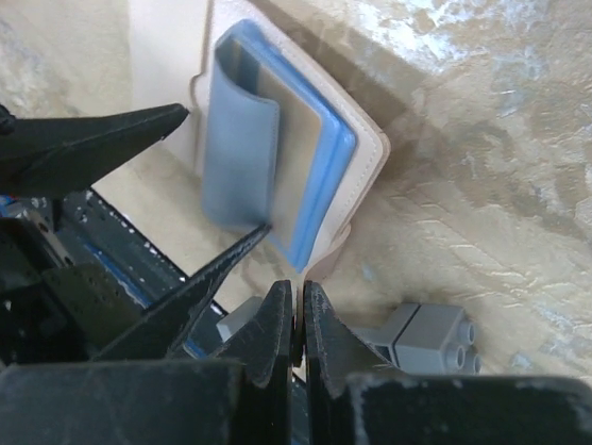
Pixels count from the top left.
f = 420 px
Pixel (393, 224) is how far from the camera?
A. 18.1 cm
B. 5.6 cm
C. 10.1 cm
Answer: A. 18.1 cm
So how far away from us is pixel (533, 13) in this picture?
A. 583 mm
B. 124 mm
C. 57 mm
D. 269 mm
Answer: B. 124 mm
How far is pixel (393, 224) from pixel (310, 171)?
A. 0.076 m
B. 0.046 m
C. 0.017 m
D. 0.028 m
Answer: B. 0.046 m
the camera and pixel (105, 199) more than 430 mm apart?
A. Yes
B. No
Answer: B. No
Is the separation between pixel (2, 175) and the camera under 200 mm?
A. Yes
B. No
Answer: A. Yes
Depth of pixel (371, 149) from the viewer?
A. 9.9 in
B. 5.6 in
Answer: B. 5.6 in
